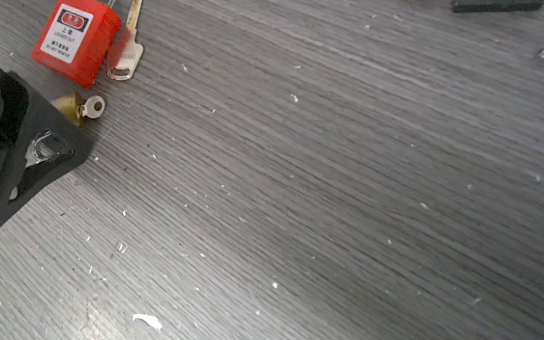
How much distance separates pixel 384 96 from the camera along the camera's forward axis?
210mm

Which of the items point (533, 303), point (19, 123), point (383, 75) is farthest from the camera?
point (383, 75)

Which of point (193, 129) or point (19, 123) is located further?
point (193, 129)

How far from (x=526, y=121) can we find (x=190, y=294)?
155 millimetres

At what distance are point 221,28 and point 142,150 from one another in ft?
0.252

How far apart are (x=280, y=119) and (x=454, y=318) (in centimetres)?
10.2

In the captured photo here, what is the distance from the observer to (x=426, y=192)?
0.201m

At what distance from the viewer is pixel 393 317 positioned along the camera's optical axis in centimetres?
19.4

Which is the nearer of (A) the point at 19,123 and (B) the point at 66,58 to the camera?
(A) the point at 19,123

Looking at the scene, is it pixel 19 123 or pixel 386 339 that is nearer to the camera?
pixel 19 123

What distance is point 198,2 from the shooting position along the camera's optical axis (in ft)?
0.758

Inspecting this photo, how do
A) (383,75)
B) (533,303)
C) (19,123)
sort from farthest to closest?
(383,75) > (533,303) > (19,123)

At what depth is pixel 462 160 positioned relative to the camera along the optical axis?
0.202 m

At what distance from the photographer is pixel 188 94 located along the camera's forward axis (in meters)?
0.222

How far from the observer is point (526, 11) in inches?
8.25

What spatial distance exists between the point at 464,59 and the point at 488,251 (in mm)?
75

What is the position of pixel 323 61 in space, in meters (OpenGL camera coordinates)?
(0.022, 0.050, -0.216)

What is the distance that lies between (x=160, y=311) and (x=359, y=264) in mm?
94

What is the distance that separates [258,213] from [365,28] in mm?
97

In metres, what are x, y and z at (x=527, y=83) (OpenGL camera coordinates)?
(0.095, 0.033, -0.204)

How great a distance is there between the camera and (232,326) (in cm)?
19.9

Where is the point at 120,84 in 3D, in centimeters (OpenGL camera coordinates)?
(-8.9, 4.8, -22.9)

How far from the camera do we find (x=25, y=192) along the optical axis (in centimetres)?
17.4
